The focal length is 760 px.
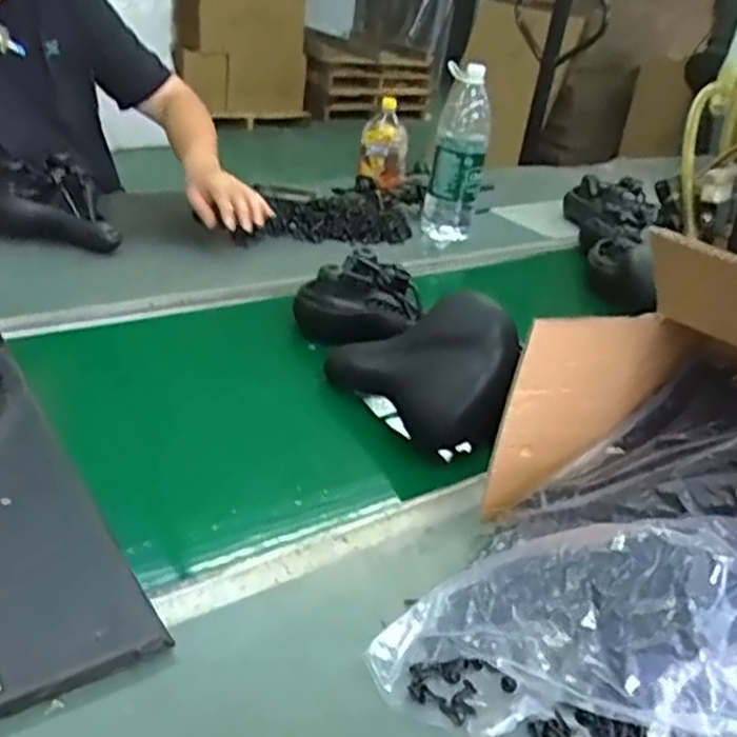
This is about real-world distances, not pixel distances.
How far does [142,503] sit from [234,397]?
0.196 m

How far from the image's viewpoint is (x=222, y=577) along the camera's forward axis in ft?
2.146

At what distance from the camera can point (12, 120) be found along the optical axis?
1.352 m

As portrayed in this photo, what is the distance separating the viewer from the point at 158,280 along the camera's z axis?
123.5 cm

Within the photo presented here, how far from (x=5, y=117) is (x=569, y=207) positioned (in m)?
1.140

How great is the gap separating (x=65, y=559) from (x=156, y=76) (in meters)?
1.116

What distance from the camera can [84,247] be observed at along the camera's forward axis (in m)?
1.238

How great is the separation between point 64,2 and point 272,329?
2.666 ft

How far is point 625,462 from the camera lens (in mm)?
712

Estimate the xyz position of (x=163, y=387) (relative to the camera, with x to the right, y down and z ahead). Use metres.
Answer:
(-0.280, 0.027, 1.035)

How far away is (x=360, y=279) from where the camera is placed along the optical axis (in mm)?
1078

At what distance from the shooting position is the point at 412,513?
2.483 feet

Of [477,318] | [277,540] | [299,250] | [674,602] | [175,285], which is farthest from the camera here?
[299,250]

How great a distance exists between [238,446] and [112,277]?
16.08 inches

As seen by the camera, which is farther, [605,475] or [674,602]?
[605,475]

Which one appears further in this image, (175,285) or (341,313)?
(175,285)

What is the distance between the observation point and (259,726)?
1.761 feet

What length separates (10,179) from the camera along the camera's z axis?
4.000ft

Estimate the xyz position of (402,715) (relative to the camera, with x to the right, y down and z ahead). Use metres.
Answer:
(0.025, 0.256, 0.559)

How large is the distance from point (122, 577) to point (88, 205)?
809 millimetres

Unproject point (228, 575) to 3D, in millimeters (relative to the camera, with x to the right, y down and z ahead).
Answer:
(-121, 179, 655)

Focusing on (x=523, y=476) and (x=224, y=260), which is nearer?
(x=523, y=476)

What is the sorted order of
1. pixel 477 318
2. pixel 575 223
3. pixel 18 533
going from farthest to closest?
pixel 575 223 → pixel 477 318 → pixel 18 533
